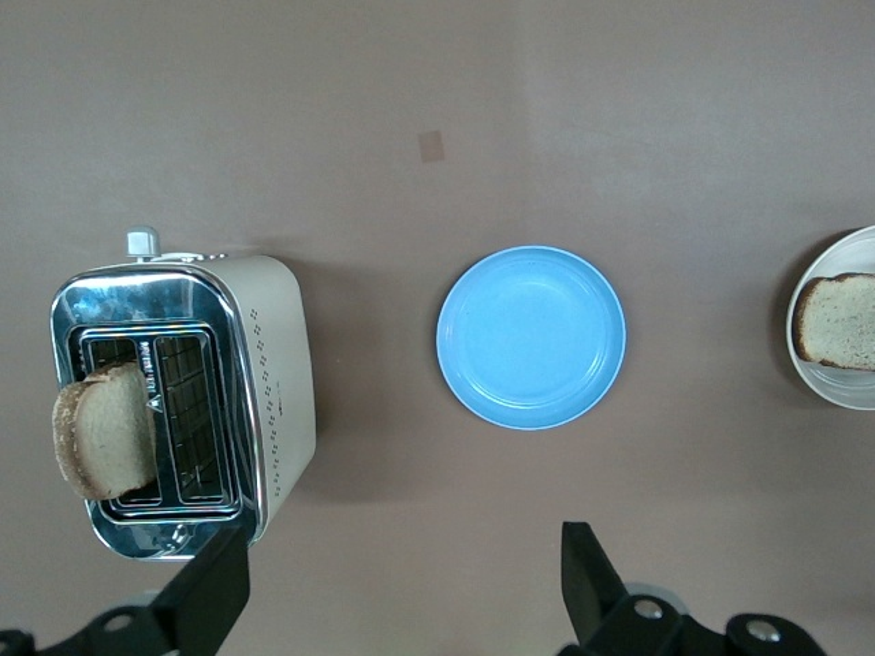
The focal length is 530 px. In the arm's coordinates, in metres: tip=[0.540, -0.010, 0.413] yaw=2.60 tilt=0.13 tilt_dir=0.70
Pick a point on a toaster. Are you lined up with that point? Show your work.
Toaster: pixel (211, 327)
Going straight down, the gripper lands at: (447, 312)
Gap right in the image ≈ -0.174 m
Gap up in the image ≈ 0.021 m (as if seen from straight overhead; perspective puts the point's pixel below the landing spot)
Image right, in the arm's axes = (cos(yaw), sin(yaw)) = (cos(2.60), sin(2.60)) = (-0.857, 0.516)
Image up, in the arm's axes = (-sin(yaw), cos(yaw)) = (-0.516, -0.857)
Move = gap right · image right + gap up · image up = -0.174 · (-0.857, 0.516) + 0.021 · (-0.516, -0.857) = (0.138, -0.108) m
Goal = tip + move = (0.540, -0.010) + (0.138, -0.108) = (0.678, -0.118) m
Length of the move = √(0.138² + (-0.108)²) = 0.175 m
Lined up (within 0.02 m)? 0.175 ≥ 0.02, so no
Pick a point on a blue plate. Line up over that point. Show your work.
Blue plate: pixel (529, 324)
Going straight down, the gripper lands at: (447, 312)
Gap right in the image ≈ 0.087 m
Gap up in the image ≈ -0.015 m
Image right, in the arm's axes = (cos(yaw), sin(yaw)) = (cos(2.60), sin(2.60)) = (-0.857, 0.516)
Image up, in the arm's axes = (-sin(yaw), cos(yaw)) = (-0.516, -0.857)
Move = gap right · image right + gap up · image up = 0.087 · (-0.857, 0.516) + (-0.015) · (-0.516, -0.857) = (-0.067, 0.058) m
Goal = tip + move = (0.540, -0.010) + (-0.067, 0.058) = (0.473, 0.048) m
Length of the move = √((-0.067)² + 0.058²) = 0.089 m
Already lined up (within 0.02 m)? 0.089 ≥ 0.02, so no
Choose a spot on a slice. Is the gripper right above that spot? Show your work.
Slice: pixel (101, 417)
Going straight down, the gripper lands at: (447, 312)
Gap right in the image ≈ -0.254 m
Gap up in the image ≈ -0.042 m
Image right, in the arm's axes = (cos(yaw), sin(yaw)) = (cos(2.60), sin(2.60)) = (-0.857, 0.516)
Image up, in the arm's axes = (-sin(yaw), cos(yaw)) = (-0.516, -0.857)
Move = gap right · image right + gap up · image up = -0.254 · (-0.857, 0.516) + (-0.042) · (-0.516, -0.857) = (0.239, -0.095) m
Goal = tip + move = (0.540, -0.010) + (0.239, -0.095) = (0.779, -0.105) m
Length of the move = √(0.239² + (-0.095)²) = 0.257 m
Lined up (within 0.02 m)? 0.257 ≥ 0.02, so no
